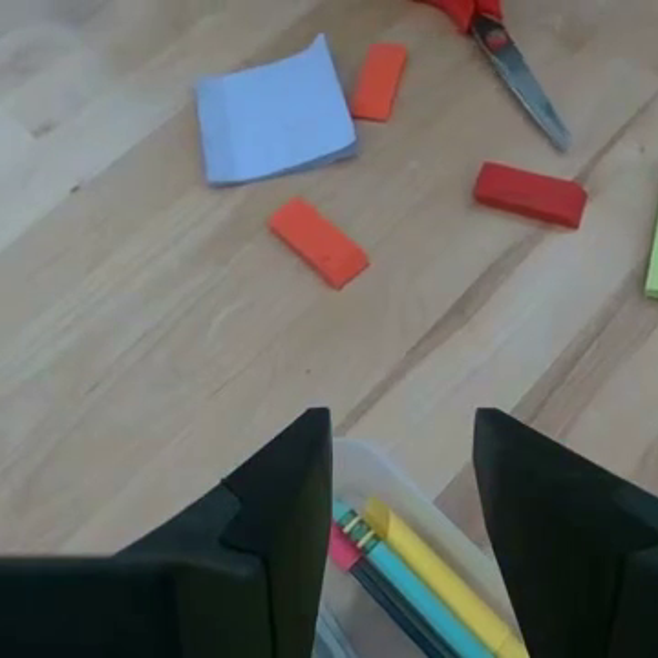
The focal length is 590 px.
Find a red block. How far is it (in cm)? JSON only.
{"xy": [543, 198], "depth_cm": 26.6}
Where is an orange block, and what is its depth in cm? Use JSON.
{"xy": [333, 254], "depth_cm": 26.3}
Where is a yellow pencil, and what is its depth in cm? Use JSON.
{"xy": [417, 556], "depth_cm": 20.0}
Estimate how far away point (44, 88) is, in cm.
33.7
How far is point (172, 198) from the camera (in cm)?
29.4
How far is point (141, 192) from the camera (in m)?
0.297
